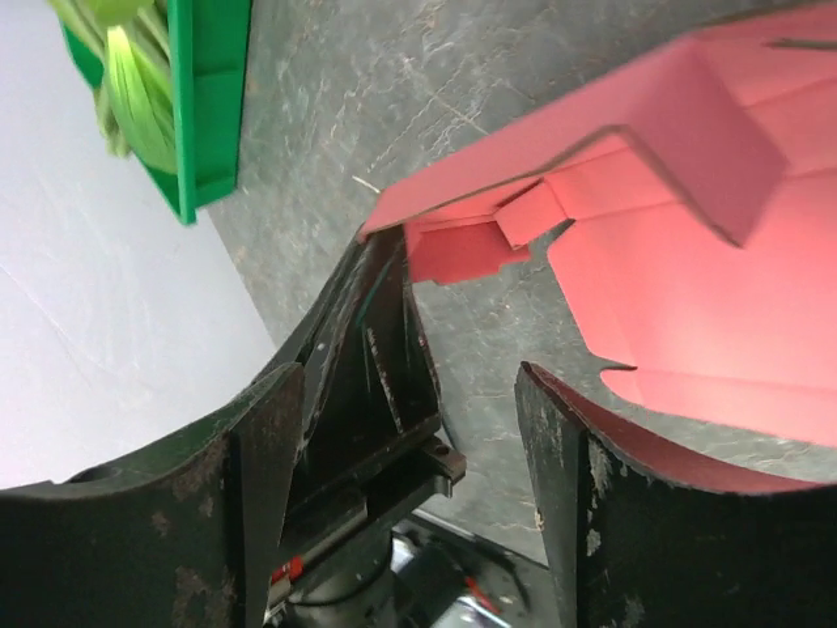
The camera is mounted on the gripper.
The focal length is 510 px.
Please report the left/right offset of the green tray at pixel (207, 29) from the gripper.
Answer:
13.4 cm to the left.
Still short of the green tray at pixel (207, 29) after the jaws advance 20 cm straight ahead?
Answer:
Yep.
